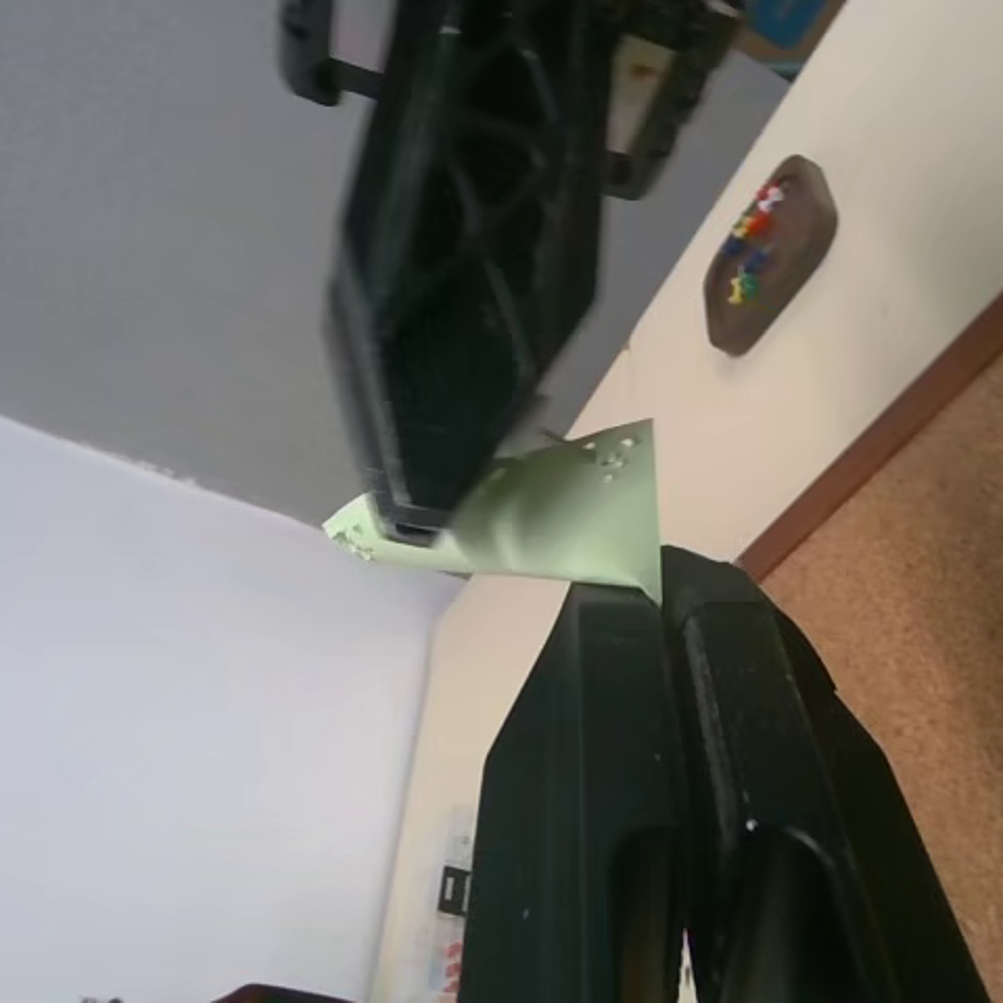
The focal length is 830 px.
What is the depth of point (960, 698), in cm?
20.2
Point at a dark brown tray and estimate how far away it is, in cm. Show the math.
Pixel: (803, 220)
Edges: (711, 341), (822, 178)
Size in pixels = sqrt((822 - 711)**2 + (341 - 178)**2) = 197 px
True size ~ 9.4 cm
Depth = focal length * true size / size in pixels = 830 * 9.4 / 197 = 39.6 cm
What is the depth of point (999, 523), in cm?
21.1
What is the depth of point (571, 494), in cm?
9.8
